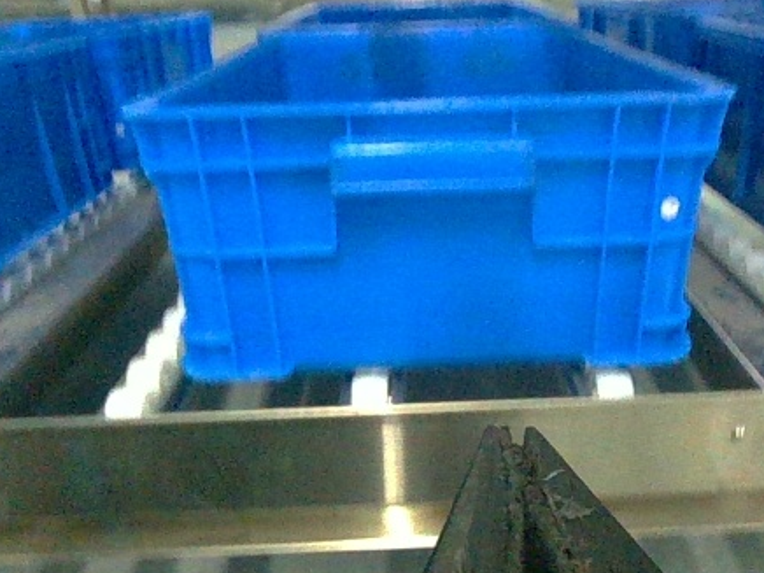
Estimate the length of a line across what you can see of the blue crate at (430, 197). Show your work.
Real size ~ 29.2 cm
Edges: (163, 207), (699, 187)
Size in the image = sqrt((699 - 163)**2 + (207 - 187)**2) = 536 px
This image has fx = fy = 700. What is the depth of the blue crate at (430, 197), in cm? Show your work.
Distance = focal length * real size / size in the image = 700 * 29.2 / 536 = 38.1 cm
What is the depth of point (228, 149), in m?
0.361
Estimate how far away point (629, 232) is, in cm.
39.1
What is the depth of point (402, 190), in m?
0.351
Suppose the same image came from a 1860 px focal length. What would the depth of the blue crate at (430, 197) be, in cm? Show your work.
Distance = focal length * real size / size in the image = 1860 * 29.2 / 536 = 101.3 cm
